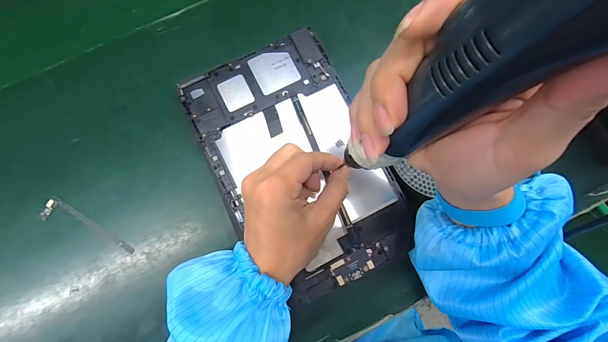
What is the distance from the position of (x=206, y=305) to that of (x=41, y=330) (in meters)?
0.200

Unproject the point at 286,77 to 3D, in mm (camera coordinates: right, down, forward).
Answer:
(-18, -94, 288)

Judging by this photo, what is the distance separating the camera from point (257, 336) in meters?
0.198

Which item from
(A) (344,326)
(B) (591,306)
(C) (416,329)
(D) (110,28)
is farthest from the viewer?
(C) (416,329)

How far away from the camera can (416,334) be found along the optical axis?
42.7 centimetres

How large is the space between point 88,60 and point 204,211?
0.680 ft

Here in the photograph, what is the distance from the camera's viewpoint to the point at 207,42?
0.311 m

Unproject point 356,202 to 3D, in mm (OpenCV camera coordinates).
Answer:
(69, 41, 374)

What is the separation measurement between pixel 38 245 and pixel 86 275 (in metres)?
0.056

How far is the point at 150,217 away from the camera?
11.43 inches

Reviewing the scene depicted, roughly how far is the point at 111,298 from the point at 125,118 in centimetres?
18.0

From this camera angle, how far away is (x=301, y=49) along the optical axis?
0.291 m

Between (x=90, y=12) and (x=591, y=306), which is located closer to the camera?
(x=591, y=306)

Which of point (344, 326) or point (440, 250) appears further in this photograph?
point (344, 326)

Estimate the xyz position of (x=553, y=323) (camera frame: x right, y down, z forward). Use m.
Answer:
(0.182, 0.111, 0.209)

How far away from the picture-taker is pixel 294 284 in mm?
260

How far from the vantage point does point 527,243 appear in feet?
0.569

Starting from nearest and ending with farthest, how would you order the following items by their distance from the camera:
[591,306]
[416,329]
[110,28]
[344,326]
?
[591,306] → [344,326] → [110,28] → [416,329]

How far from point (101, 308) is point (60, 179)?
136mm

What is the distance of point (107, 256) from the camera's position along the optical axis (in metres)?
0.285

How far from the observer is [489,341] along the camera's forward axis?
243mm

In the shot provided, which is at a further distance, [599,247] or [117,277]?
[599,247]

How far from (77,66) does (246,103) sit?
193mm
